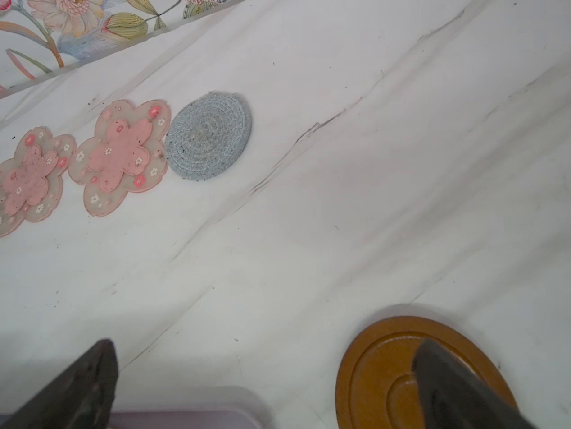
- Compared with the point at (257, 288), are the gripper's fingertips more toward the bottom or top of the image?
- Bottom
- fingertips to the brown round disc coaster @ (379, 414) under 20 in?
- Yes
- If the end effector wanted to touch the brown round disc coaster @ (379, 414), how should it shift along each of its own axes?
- Right: 3.2 in, down: 5.3 in, forward: 2.1 in
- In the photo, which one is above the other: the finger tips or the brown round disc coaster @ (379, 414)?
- The finger tips
